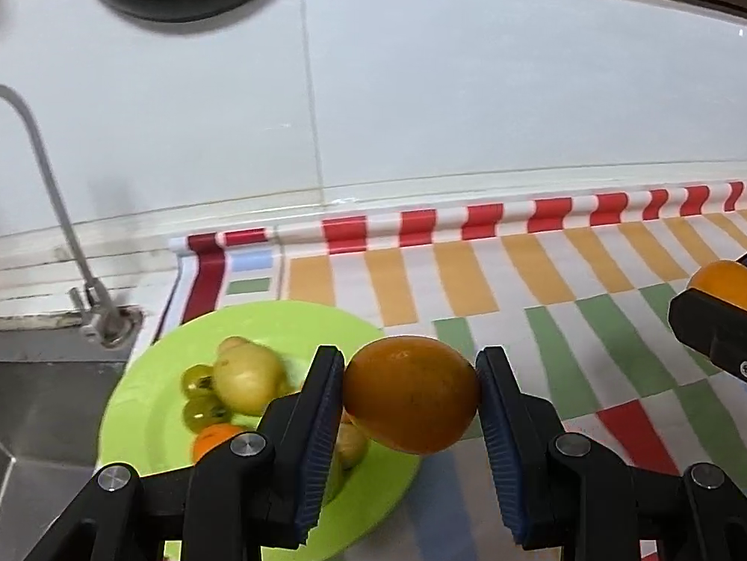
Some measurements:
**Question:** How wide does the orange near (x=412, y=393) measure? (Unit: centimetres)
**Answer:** Roughly 3.4 centimetres

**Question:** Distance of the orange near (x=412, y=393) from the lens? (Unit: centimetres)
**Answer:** Roughly 10.4 centimetres

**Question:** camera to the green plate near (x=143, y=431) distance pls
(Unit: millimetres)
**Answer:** Roughly 253 millimetres

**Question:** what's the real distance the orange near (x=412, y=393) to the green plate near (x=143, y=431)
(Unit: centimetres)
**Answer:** Roughly 25.1 centimetres

